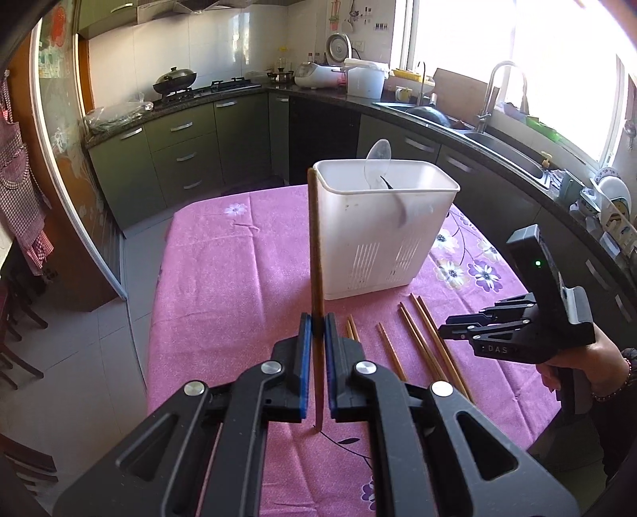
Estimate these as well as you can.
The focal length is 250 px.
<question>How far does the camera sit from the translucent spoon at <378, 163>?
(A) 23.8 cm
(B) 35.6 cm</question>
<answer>(A) 23.8 cm</answer>
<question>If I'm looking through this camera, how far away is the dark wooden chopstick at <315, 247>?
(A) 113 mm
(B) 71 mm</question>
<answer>(A) 113 mm</answer>
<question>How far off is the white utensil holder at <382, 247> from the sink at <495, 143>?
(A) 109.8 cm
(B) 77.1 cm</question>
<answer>(A) 109.8 cm</answer>
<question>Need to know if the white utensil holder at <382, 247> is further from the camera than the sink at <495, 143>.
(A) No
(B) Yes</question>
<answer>(A) No</answer>
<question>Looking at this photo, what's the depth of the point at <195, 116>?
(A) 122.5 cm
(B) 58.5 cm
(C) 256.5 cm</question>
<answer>(A) 122.5 cm</answer>
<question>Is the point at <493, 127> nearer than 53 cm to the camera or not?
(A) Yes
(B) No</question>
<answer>(B) No</answer>
